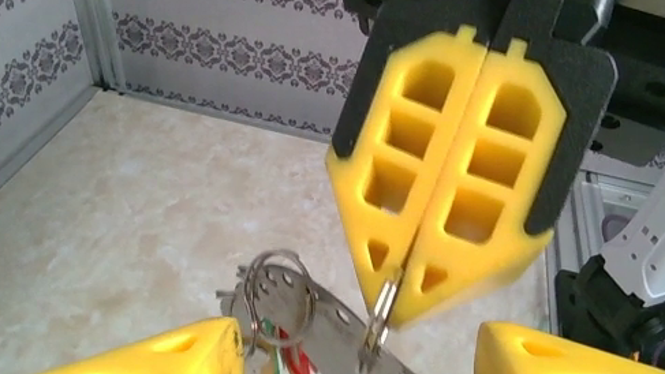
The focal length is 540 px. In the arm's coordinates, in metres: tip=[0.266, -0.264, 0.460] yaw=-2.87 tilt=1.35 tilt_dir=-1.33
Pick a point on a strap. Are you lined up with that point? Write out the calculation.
Strap: pixel (337, 326)
Going straight down, the gripper lands: below the picture
Error right in the picture: about -0.003 m
Error up in the picture: about 0.020 m
Picture right, in the arm's axes = (cos(yaw), sin(yaw)) = (cos(-2.87), sin(-2.87)) = (-0.963, -0.268)
Picture up, in the arm's axes = (-sin(yaw), cos(yaw)) = (0.268, -0.963)
Move = error right * picture right + error up * picture up = -0.003 * (-0.963, -0.268) + 0.020 * (0.268, -0.963) = (0.008, -0.018) m
Goal = tip + move = (0.266, -0.264) + (0.008, -0.018) = (0.274, -0.282) m
Length of the move = sqrt(0.008^2 + (-0.018)^2) = 0.01970 m
Lined up (within 0.02 m)? 0.01970 < 0.02, so yes
